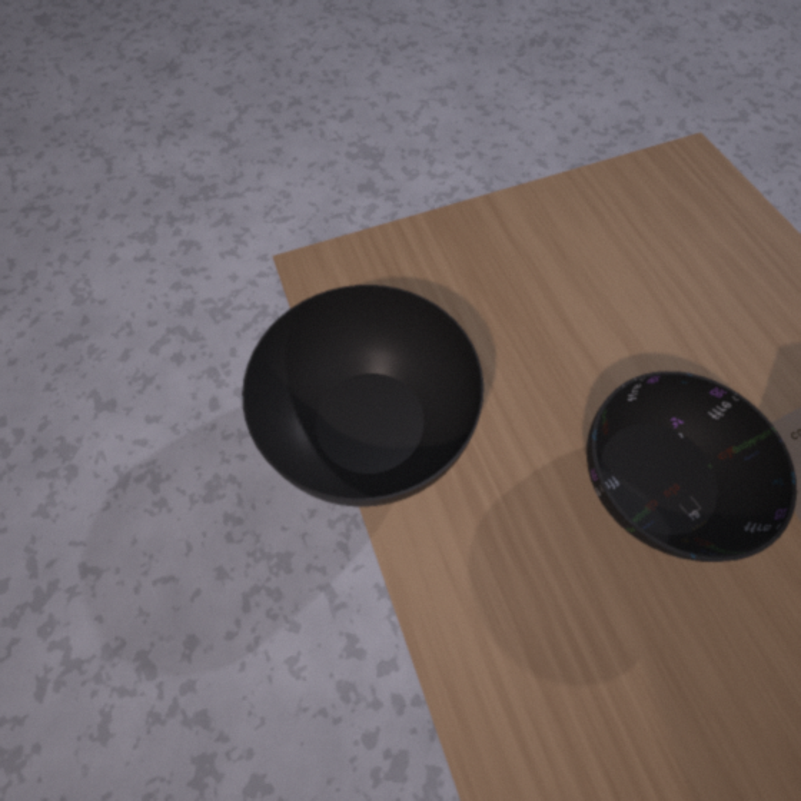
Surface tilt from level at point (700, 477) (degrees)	0
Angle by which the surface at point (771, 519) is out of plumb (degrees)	10
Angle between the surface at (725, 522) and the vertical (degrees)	38
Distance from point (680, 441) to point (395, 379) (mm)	190
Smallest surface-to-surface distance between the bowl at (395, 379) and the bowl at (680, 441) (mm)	65
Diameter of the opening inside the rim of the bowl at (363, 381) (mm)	131
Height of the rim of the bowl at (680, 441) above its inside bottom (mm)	38
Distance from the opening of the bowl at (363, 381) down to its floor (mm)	58
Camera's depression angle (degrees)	65
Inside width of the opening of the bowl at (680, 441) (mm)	105
